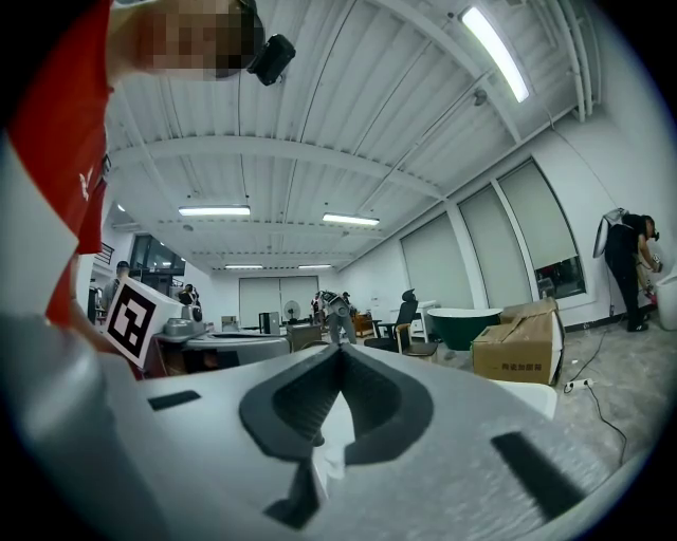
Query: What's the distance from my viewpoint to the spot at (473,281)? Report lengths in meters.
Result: Around 2.35 m.
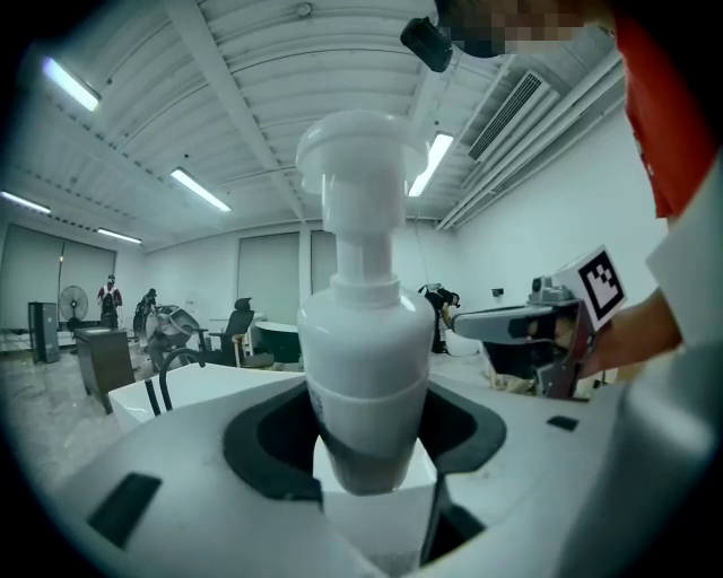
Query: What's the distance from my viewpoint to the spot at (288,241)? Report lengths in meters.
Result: Around 3.46 m.
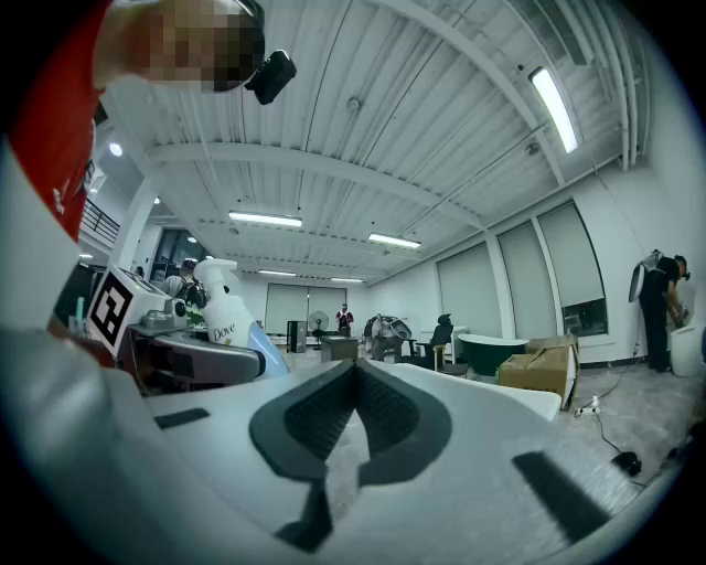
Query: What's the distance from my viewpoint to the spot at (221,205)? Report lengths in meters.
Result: Around 2.39 m.
